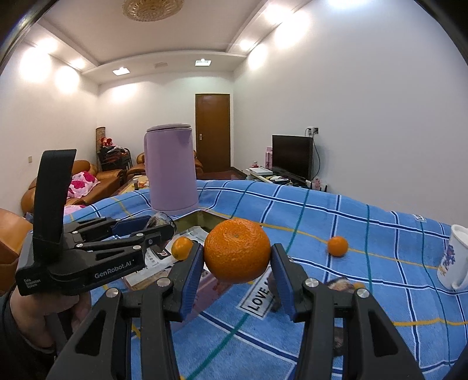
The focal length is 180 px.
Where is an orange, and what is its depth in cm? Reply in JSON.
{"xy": [236, 252], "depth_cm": 10.3}
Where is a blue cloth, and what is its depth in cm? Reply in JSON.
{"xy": [225, 343], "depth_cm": 14.2}
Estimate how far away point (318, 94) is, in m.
1.489
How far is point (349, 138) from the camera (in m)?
1.264
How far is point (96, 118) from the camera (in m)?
3.196
